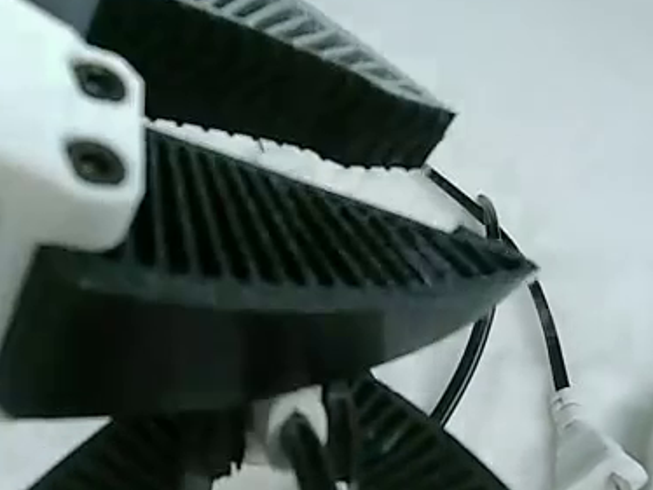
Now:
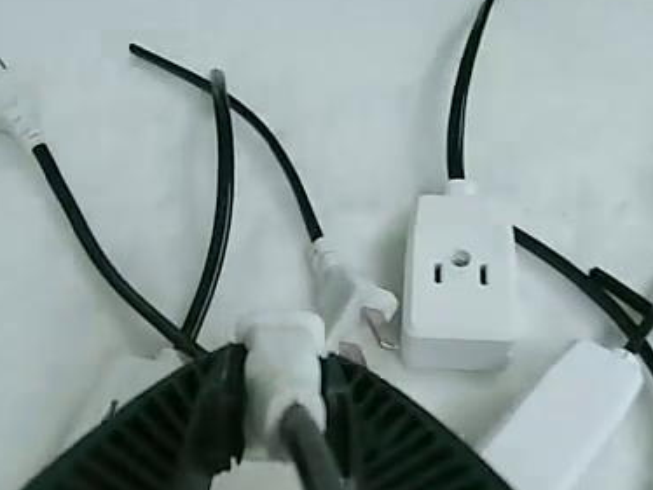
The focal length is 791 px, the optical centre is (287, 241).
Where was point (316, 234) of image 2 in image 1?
[563, 383]
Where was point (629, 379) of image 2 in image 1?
out of view
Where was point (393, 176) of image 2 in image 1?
[650, 349]
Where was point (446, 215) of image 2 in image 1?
out of view
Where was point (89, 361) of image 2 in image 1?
hidden
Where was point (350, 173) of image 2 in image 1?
[605, 333]
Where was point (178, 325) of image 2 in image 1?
hidden
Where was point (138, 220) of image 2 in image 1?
hidden
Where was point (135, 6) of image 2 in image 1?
hidden
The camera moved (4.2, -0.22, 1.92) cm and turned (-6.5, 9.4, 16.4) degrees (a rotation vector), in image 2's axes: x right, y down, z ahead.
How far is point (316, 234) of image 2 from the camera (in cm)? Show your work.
Same point in image 1: (563, 383)
Lens distortion: small
With the camera's turn undone = (563, 383) rotated by (6.5, -9.4, -16.4) degrees = (438, 228)
Disparity in x = 438 - 316 = 122 px
Pixels from centre = 438 - 287 = 151 px
Depth = (focal length · move right - pixels from centre · move ahead) / disparity = (791 · 4.2 - 151 · 1.92) / 122 = (3322.2 - 289.92) / 122 = 3032.28 / 122 = 24.9 cm
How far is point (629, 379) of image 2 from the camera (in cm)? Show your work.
Same point in image 1: out of view, so can't triangulate
Estimated depth ≈ 18.9 cm
